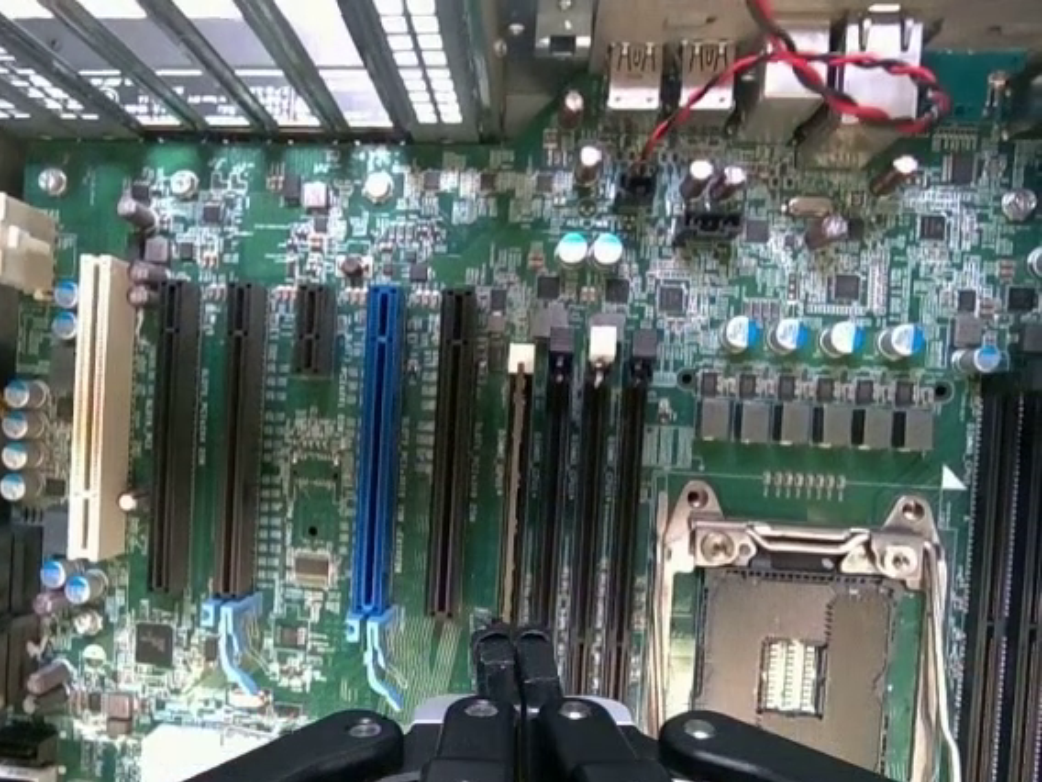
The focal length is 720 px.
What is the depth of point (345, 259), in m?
0.203
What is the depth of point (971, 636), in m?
0.187
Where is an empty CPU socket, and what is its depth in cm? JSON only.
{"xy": [795, 643], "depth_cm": 19.4}
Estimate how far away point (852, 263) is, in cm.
19.2
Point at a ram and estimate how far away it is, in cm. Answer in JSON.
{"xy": [514, 496], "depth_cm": 19.6}
